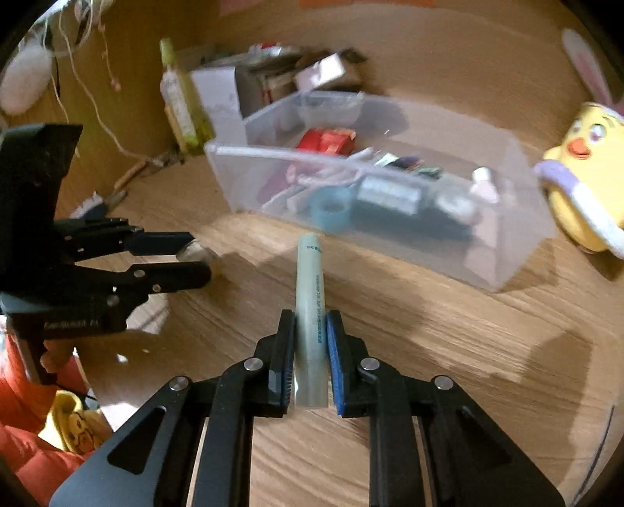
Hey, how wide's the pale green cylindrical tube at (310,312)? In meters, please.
0.014 meters
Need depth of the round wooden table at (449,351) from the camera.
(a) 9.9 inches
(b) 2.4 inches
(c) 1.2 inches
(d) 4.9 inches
d
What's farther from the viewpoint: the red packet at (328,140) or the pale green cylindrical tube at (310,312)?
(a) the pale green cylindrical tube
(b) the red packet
b
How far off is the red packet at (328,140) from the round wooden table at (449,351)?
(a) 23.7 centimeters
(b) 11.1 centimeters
a
